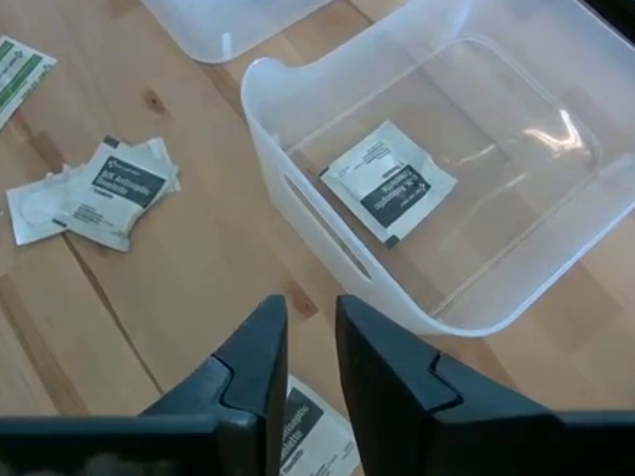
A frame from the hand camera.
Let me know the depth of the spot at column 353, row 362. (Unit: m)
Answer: About 0.092 meters from the camera.
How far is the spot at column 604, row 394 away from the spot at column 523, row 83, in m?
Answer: I get 0.185 meters.
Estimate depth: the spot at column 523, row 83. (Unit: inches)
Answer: It's 11.9 inches away.
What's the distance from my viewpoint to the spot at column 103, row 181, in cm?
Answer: Roughly 24.7 centimeters.
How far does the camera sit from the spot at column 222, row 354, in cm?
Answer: Approximately 7.4 centimeters.
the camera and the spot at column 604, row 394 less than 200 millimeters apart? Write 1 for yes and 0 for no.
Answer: 0
